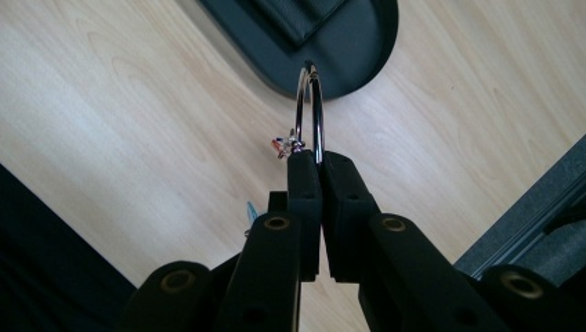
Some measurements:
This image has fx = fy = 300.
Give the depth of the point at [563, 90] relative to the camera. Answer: Looking through the camera, the point at [563, 90] is about 0.353m away.
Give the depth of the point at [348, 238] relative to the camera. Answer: Looking through the camera, the point at [348, 238] is about 0.081m away.
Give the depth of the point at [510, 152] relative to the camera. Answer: Looking through the camera, the point at [510, 152] is about 0.349m away.
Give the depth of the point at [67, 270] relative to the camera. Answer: Looking through the camera, the point at [67, 270] is about 0.291m away.
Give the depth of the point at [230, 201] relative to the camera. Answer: Looking through the camera, the point at [230, 201] is about 0.304m away.
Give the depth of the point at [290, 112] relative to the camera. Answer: Looking through the camera, the point at [290, 112] is about 0.307m away.
